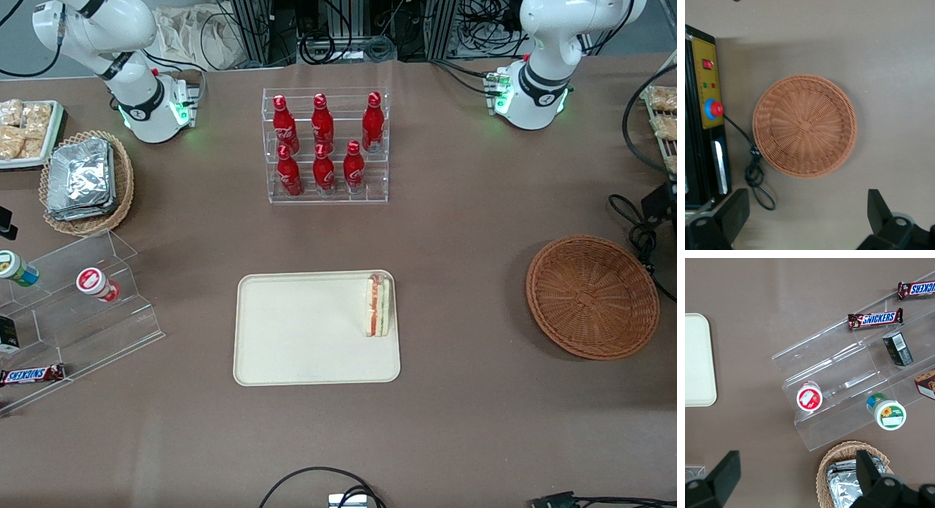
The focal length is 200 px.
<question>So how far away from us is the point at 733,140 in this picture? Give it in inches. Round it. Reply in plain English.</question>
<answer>26 in or so.</answer>
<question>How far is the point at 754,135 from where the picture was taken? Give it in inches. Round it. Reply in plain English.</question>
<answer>Approximately 23 in.</answer>
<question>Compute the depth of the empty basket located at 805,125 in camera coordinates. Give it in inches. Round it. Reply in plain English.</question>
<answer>It's 24 in away.</answer>
